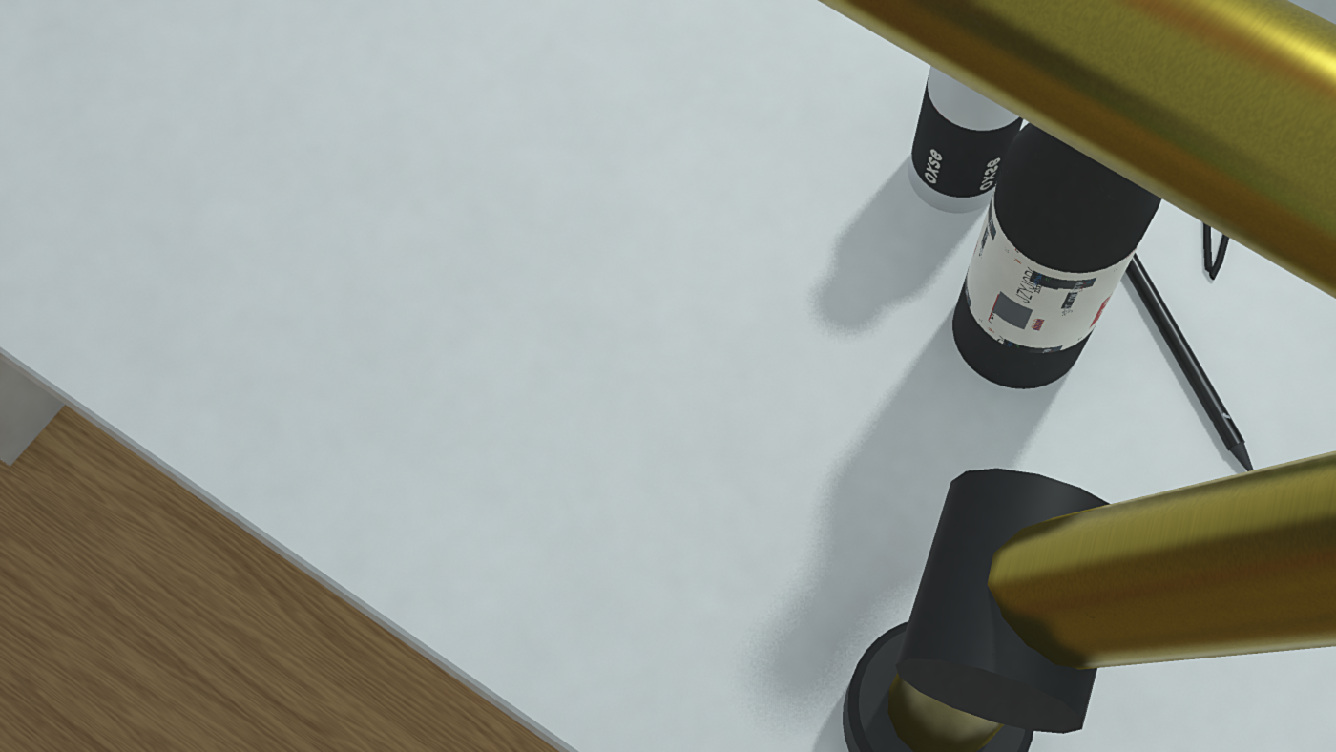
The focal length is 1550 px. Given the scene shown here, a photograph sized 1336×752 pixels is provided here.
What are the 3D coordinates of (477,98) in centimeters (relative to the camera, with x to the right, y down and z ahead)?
(-9.5, -13.8, 77.2)

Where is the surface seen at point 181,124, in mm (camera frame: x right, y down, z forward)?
(-241, -125, 770)

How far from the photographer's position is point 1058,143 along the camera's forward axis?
0.555 metres

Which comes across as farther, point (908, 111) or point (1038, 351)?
point (908, 111)

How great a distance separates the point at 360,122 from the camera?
2.519 feet

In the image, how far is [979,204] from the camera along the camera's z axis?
2.414 feet

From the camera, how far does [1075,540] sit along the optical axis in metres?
0.413

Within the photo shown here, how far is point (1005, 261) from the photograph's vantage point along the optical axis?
0.616 metres

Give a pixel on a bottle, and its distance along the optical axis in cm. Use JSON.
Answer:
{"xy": [1046, 261], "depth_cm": 59.5}

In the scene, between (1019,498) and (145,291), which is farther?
(145,291)

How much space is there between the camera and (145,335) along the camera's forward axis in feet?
2.378

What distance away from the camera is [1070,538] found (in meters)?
0.415

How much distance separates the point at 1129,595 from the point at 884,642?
243 mm

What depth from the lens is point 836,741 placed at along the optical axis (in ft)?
2.109

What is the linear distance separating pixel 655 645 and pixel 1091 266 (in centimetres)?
23.9

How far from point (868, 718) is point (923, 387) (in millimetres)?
163

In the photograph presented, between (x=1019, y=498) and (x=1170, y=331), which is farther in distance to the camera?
(x=1170, y=331)

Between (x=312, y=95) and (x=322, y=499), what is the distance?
0.213m
